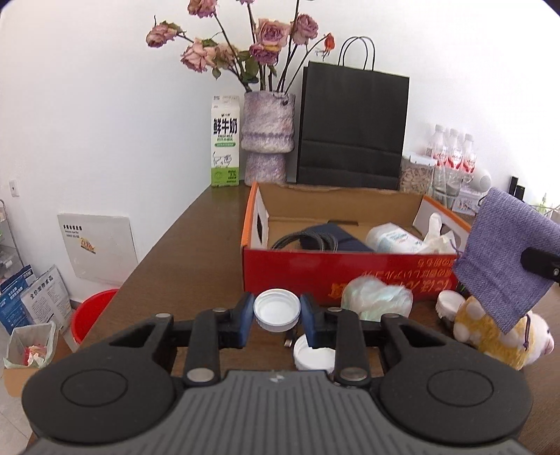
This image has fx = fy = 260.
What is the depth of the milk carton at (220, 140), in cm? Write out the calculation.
True span ~ 7.1 cm
Edges: (210, 140), (239, 141)
Apparent span = sqrt((239 - 210)**2 + (141 - 140)**2) = 29 px
Distance = focal length * true span / apparent span = 260 * 7.1 / 29 = 63.7 cm
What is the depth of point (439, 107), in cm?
61.0
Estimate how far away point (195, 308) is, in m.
0.261
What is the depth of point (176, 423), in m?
0.040
